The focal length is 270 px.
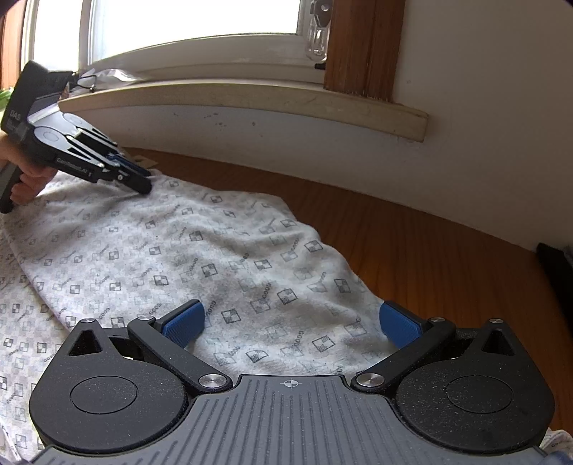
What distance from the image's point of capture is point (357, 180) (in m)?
0.285

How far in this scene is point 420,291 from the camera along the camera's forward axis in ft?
0.607

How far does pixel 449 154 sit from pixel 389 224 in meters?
0.099

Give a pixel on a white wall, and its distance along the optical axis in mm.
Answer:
(466, 118), 203 mm

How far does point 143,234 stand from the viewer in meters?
0.191

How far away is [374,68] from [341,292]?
0.205 meters

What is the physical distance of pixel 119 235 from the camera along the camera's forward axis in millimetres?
188

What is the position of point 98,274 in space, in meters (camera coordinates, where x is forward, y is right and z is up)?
(0.150, -0.135, -0.024)

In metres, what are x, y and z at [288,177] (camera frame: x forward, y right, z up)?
(0.310, -0.005, 0.074)

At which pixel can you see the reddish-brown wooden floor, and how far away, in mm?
[423,236], 245 mm

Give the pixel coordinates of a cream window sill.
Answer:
(251, 97)

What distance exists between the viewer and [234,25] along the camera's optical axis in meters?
0.332

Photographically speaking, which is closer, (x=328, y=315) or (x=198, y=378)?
(x=198, y=378)

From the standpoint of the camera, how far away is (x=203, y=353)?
0.340 ft

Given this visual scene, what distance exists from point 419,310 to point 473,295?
6.4 cm

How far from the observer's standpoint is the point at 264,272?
5.88 inches

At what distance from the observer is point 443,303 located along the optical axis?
17.6 cm

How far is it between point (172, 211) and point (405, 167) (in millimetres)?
231

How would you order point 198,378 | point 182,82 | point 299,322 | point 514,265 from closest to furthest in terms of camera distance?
point 198,378
point 299,322
point 514,265
point 182,82

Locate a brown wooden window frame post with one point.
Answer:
(362,47)

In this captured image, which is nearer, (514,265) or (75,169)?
(75,169)
